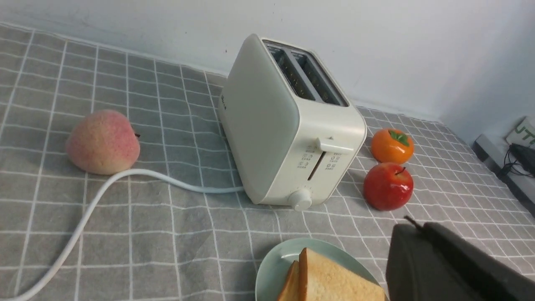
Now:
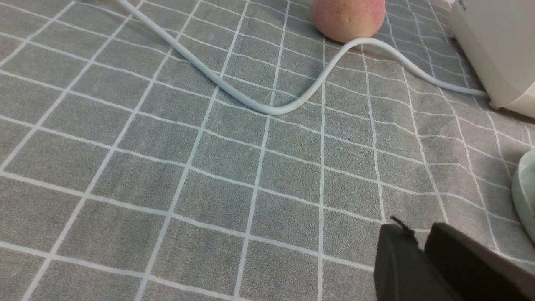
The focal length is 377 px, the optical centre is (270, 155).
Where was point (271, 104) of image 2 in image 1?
[16, 291]
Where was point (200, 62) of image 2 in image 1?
out of view
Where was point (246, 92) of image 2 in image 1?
out of view
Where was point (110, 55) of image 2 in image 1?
out of view
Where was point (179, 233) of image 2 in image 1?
out of view
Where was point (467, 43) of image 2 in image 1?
[232, 137]
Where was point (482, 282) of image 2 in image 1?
on the gripper
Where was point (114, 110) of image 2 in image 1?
out of view
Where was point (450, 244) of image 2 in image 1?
on the gripper
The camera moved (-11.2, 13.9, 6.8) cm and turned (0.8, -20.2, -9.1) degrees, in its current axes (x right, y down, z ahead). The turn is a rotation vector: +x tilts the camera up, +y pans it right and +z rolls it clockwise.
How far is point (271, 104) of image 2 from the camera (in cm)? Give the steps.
Same point in image 1: (16, 291)
Lens distortion: small
Corrected for the turn = (16, 291) rotated by (-0.8, 20.2, 9.1) degrees = (162, 249)
Parallax in y = 249 - 104 = 145 px
Pixels from centre = 249 - 155 = 94 px
Depth = (focal length * move down - pixels from centre * move ahead) / parallax = (377 * 13.9 - 94 * 6.8) / 145 = (5240.3 - 639.2) / 145 = 4601.1 / 145 = 31.7 cm
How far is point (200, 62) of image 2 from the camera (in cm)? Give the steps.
Same point in image 1: out of view, so can't triangulate
Depth by eye ≈ 31.3 cm
